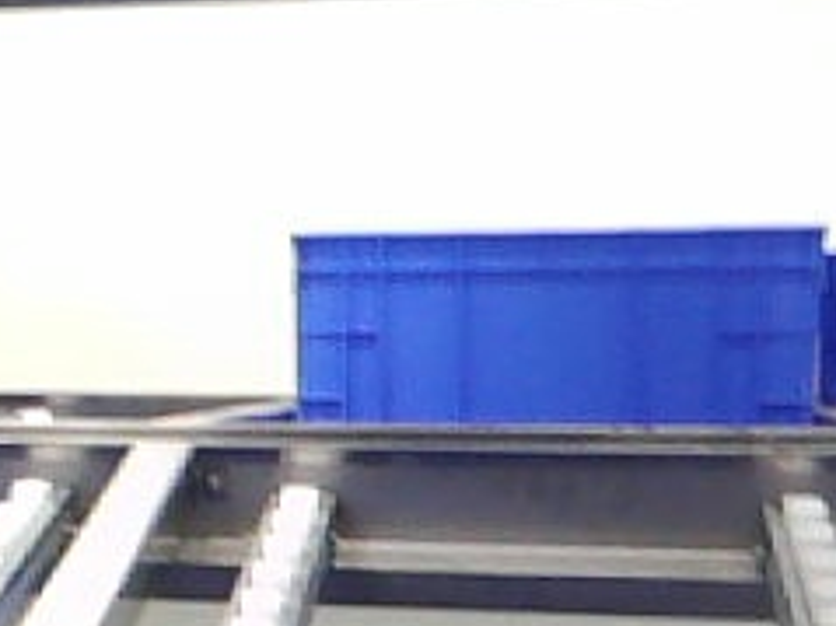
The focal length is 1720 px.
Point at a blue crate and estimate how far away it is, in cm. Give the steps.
Location: (418, 323)
Opposite edges: (299, 326), (816, 326)
Span in the image = 816 - 299 = 517 px
Real span ≈ 42.4 cm
Distance = focal length · real span / span in the image = 1720 · 42.4 / 517 = 141.1 cm
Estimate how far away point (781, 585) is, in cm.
98.0
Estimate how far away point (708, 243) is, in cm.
141.0
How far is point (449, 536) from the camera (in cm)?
111.4
